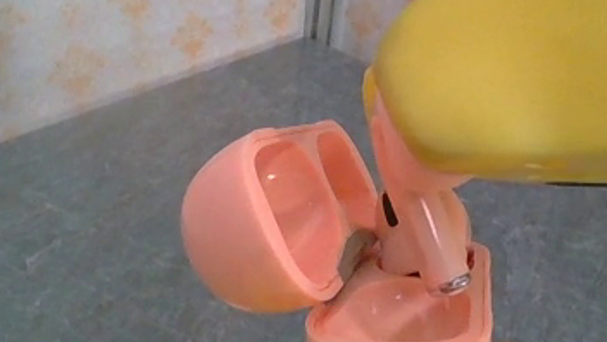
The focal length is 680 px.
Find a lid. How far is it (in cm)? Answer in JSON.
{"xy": [290, 177], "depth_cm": 9.0}
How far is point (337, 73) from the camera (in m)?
0.808
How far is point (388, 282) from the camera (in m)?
0.086
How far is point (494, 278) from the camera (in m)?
0.532
